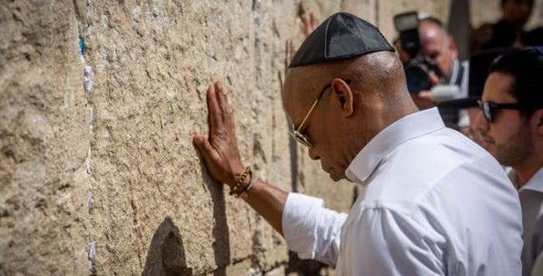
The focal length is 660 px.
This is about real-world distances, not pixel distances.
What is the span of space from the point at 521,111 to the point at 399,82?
807mm

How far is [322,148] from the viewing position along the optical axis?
1.88 metres

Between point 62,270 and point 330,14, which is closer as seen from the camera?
point 62,270

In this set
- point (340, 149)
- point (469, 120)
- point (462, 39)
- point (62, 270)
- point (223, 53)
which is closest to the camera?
point (62, 270)

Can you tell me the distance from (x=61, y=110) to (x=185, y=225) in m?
0.68

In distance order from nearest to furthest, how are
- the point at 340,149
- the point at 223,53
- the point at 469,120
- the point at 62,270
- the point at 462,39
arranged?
the point at 62,270 → the point at 340,149 → the point at 223,53 → the point at 469,120 → the point at 462,39

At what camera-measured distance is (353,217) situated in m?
1.58

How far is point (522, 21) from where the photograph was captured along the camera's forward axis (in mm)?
4926

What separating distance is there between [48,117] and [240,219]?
1075mm

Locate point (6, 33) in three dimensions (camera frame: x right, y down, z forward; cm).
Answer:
(-55, -22, 136)

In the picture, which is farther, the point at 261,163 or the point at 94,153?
the point at 261,163

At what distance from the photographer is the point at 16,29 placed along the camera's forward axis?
1388mm

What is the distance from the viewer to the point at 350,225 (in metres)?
1.58

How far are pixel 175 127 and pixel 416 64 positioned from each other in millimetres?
1918

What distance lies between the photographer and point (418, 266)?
57.5 inches

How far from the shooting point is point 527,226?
6.95 feet

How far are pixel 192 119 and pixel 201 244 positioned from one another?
41cm

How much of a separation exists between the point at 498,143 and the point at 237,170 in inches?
38.0

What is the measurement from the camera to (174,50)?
6.53 feet

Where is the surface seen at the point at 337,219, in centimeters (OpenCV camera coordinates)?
(23, 29, 236)

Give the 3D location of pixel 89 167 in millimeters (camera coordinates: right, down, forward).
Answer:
(-456, 75, 1659)

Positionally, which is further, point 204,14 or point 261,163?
point 261,163

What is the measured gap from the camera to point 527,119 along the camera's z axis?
235 centimetres
